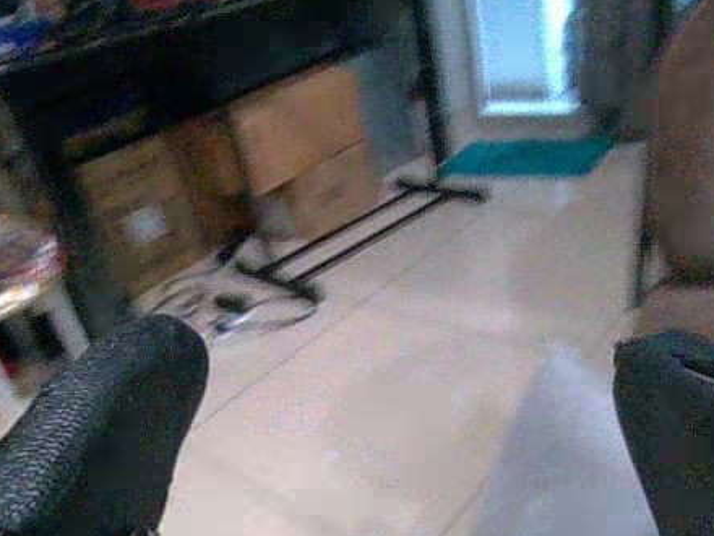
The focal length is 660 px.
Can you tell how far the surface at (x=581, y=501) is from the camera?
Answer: 53 cm
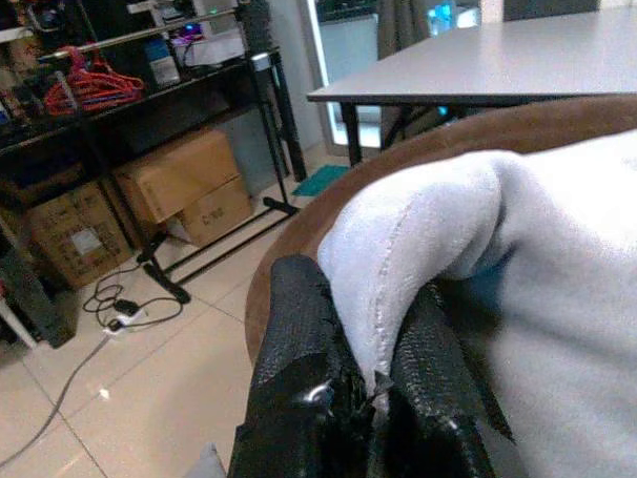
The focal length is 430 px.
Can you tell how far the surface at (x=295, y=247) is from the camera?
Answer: 62 cm
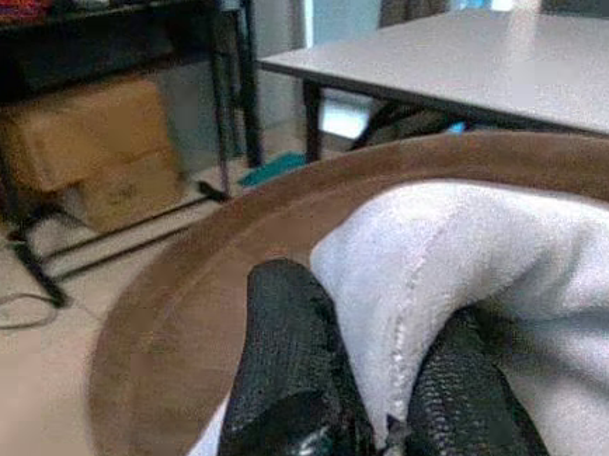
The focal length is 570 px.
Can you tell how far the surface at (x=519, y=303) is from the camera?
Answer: 8 cm
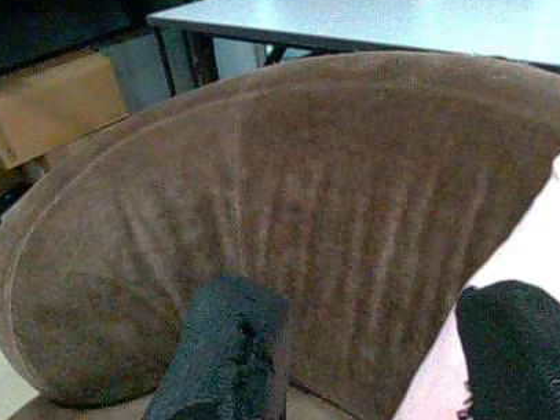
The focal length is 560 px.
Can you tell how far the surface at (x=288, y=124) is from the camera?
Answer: 60 cm
